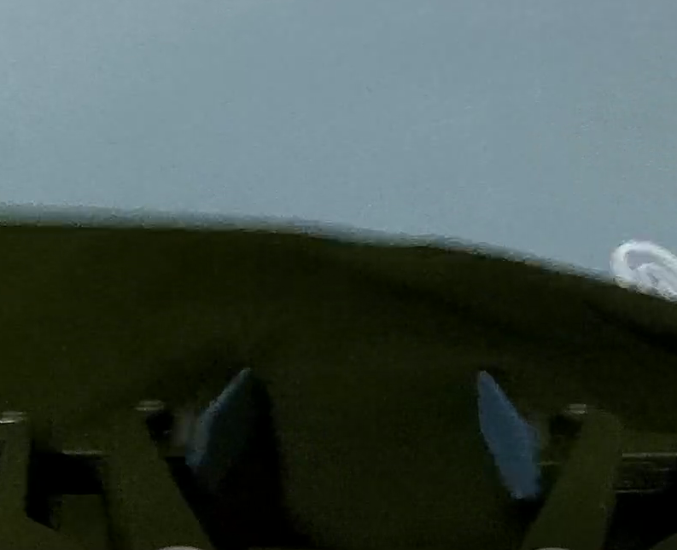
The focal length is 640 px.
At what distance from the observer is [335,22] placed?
0.181 m

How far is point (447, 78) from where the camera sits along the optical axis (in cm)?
17.0

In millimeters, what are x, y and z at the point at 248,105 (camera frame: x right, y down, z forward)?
(-24, -44, 161)

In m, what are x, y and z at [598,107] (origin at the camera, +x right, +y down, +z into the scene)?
(0.075, -0.048, 0.168)

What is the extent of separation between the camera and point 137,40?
173 millimetres

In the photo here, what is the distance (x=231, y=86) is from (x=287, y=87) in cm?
1.5

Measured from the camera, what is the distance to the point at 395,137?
15.7 cm

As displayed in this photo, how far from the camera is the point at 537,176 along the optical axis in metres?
0.152

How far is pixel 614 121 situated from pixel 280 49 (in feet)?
0.323

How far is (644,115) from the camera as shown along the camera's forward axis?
6.61 inches

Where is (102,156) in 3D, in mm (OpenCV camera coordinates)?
(-59, -29, 150)

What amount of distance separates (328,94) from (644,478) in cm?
12.4

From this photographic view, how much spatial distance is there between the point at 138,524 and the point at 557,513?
0.049 metres

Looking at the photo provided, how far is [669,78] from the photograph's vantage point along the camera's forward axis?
0.179 metres

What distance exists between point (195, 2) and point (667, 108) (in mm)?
151

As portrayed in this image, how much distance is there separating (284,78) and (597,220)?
9.0 centimetres

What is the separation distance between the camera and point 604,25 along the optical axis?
0.191 metres

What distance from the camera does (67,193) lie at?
0.471 ft
